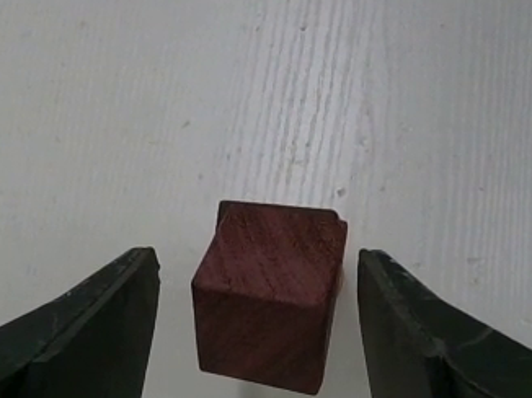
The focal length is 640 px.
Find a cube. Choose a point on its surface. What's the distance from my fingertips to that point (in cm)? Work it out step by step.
Where the fingertips would meet: pixel (252, 264), depth ≈ 14.9 cm
Cube: pixel (270, 297), depth ≈ 13.4 cm
Ahead = object depth − fingertip depth = 13.4 − 14.9 = -1.5 cm
Right of the fingertips ≈ 0.4 cm
Down from the fingertips ≈ 0.5 cm
Total distance = √(ahead² + right² + down²) = √((-1.5)² + 0.4² + 0.5²) = 1.6 cm
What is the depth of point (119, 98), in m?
0.247
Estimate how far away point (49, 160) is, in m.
0.247
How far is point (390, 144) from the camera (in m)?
0.227
